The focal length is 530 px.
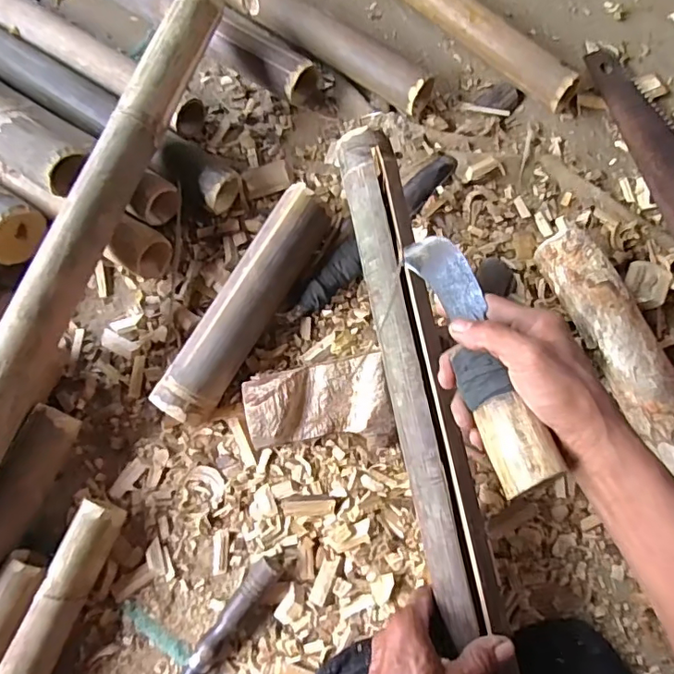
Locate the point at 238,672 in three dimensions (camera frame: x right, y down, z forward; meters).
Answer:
(-0.087, 0.306, 0.510)

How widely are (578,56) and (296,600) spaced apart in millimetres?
717

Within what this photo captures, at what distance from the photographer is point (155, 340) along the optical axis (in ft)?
1.939

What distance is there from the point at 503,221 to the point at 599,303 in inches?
6.02

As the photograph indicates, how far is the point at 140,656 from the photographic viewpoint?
0.525 meters

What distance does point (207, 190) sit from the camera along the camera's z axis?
0.582 meters

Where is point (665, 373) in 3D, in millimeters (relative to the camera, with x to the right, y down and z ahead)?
(318, 35, 489)

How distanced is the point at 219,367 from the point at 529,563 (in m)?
0.358

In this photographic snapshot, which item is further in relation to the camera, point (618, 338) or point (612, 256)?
point (612, 256)

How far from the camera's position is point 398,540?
0.527 meters

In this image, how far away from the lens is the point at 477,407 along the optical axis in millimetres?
375

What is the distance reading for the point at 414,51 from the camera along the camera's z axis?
0.673m

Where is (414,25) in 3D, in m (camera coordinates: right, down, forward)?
(0.105, -0.417, 0.672)

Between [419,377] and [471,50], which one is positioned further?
[471,50]

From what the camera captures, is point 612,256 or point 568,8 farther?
point 568,8

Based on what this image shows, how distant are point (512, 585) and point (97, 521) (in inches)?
15.49

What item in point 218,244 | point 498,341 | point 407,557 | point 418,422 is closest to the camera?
point 498,341

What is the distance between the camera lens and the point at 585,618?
0.499m

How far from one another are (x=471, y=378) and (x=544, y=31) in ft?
1.780

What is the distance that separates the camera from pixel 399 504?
0.534 m

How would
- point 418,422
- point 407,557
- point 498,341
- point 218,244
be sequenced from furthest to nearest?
point 218,244 → point 407,557 → point 418,422 → point 498,341

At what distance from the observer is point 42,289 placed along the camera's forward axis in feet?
1.647

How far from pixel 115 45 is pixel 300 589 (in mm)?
699
